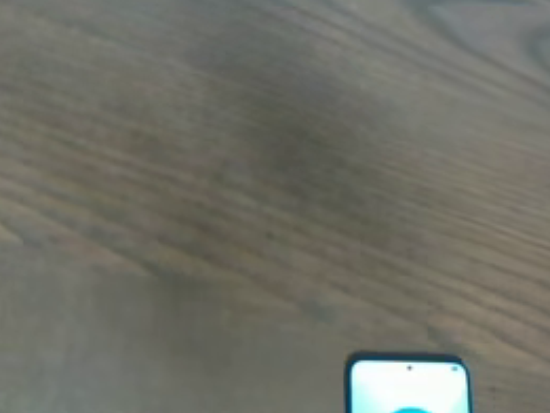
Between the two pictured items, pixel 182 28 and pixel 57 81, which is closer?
pixel 57 81

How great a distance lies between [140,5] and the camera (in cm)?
45.1

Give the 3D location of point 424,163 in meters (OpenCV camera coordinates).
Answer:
(0.099, -0.028, 0.454)

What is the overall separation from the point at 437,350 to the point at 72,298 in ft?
0.702

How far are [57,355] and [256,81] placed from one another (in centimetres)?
20.8

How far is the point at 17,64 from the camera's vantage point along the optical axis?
0.417 m

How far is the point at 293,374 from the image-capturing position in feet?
1.260

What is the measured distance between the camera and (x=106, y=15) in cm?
44.2

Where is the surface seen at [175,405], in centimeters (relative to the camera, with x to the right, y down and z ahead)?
(-5.3, 10.7, 36.4)

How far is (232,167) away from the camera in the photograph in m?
0.423

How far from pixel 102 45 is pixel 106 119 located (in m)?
0.051

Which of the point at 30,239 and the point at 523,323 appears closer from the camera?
the point at 30,239

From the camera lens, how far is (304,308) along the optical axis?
1.310 ft

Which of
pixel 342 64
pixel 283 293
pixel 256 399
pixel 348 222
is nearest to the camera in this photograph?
pixel 256 399

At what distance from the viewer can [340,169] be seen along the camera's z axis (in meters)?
0.438

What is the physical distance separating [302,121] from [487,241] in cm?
14.4

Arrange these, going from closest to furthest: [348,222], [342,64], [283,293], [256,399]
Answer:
1. [256,399]
2. [283,293]
3. [348,222]
4. [342,64]

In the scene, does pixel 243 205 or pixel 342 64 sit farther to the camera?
pixel 342 64

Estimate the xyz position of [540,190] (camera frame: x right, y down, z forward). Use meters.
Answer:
(0.183, -0.011, 0.466)

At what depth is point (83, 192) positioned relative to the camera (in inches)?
15.62

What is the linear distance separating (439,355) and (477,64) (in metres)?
0.215

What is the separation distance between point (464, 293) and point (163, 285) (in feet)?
0.611

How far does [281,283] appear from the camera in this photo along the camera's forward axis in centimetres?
40.2
